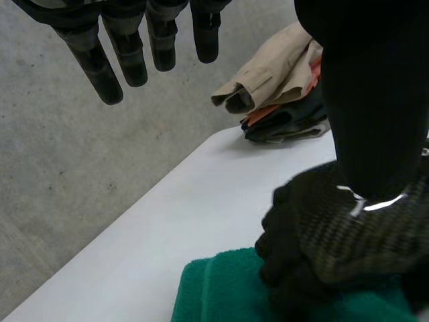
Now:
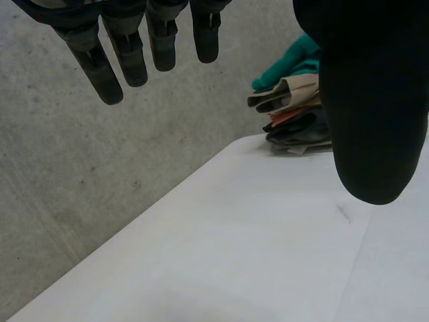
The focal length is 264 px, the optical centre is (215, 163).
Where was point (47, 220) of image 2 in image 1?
[12, 232]
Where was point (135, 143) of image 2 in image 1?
[107, 143]
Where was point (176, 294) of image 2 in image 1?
[156, 301]
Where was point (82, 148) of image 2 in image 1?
[47, 152]
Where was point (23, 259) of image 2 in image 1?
out of view
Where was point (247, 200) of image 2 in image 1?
[227, 194]
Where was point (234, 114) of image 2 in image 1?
[211, 107]
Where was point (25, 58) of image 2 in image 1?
out of view
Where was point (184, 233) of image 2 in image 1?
[163, 233]
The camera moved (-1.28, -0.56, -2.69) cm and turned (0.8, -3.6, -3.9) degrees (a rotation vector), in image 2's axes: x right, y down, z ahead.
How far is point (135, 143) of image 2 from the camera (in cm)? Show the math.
Same point in image 1: (107, 143)
Lens distortion: small
Without the rotation = (107, 143) rotated by (-0.8, 3.6, 3.9) degrees = (127, 141)
Disparity in x = 127 - 135 = -8 px, too small to triangulate
Depth by eye: about 71.0 cm
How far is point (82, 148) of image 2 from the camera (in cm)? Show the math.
Same point in image 1: (47, 152)
Lens distortion: small
Without the rotation = (47, 152) rotated by (-0.8, 3.6, 3.9) degrees = (70, 146)
Disparity in x = 70 - 82 = -12 px
Pixels from centre = 70 - 215 = -145 px
Depth = (focal length * move right - pixels from centre * move ahead) / disparity = (264 * (-1.28) - (-145) * (-2.69)) / (-12) = (-337.92 - 390.05) / (-12) = -727.97 / (-12) = 60.7 cm
